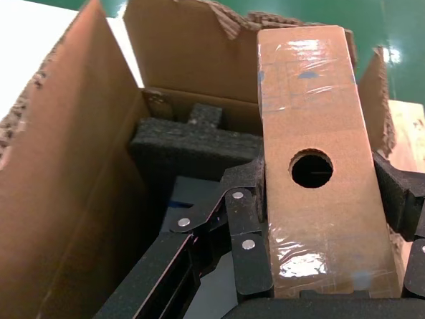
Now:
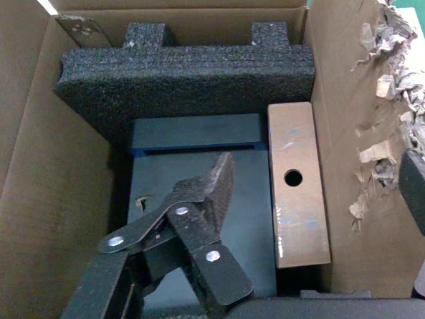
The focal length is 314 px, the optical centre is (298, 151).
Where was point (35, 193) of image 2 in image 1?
[94, 228]
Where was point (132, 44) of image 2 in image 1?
[194, 121]
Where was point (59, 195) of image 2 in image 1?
[107, 231]
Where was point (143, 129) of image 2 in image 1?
[183, 185]
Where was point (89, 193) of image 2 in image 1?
[125, 231]
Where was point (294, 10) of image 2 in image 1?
hidden
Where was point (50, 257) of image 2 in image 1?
[88, 283]
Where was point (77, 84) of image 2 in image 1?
[146, 145]
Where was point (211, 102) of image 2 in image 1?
hidden
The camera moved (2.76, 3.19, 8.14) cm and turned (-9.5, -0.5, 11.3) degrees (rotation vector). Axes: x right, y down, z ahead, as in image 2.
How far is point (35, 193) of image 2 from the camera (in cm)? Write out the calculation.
Match in image 1: (94, 228)
Lens distortion: small
With the camera's turn undone = (94, 228) rotated by (9.5, 0.5, -11.3) degrees = (118, 211)
Parallax in x = 118 - 35 = 83 px
Pixels from centre = 118 - 298 = -180 px
Depth = (focal length × move right - pixels from centre × move ahead) / parallax = (314 × 2.76 - (-180) × 8.14) / 83 = (866.64 - (-1465.2)) / 83 = 2331.84 / 83 = 28.1 cm
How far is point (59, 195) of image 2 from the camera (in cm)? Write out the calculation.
Match in image 1: (107, 231)
Lens distortion: small
With the camera's turn undone = (107, 231) rotated by (9.5, 0.5, -11.3) degrees = (131, 211)
Parallax in x = 131 - 59 = 72 px
Pixels from centre = 131 - 298 = -167 px
Depth = (focal length × move right - pixels from centre × move ahead) / parallax = (314 × 2.76 - (-167) × 8.14) / 72 = (866.64 - (-1359.38)) / 72 = 2226.02 / 72 = 30.9 cm
